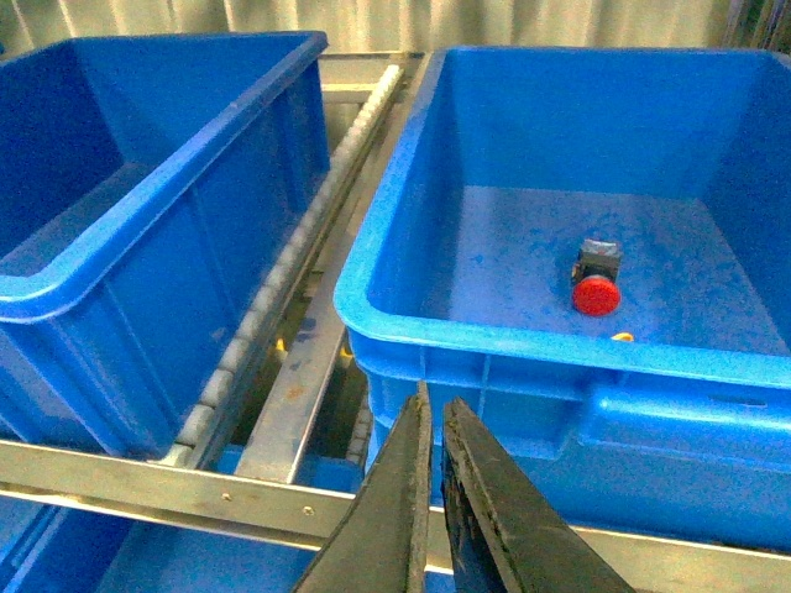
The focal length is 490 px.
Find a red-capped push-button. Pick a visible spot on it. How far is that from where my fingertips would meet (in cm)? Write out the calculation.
Where the fingertips would meet: pixel (434, 411), depth ≈ 10.0 cm
Red-capped push-button: pixel (597, 281), depth ≈ 43.3 cm
Forward = object depth − fingertip depth = 43.3 − 10.0 = 33.3 cm
Right of the fingertips ≈ 17.0 cm
Down from the fingertips ≈ -4.0 cm
Total distance = √(forward² + right² + down²) = √(33.3² + 17.0² + (-4.0)²) = 37.6 cm
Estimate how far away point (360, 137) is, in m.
0.75
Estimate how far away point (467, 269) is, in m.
0.51
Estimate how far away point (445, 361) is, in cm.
20.0
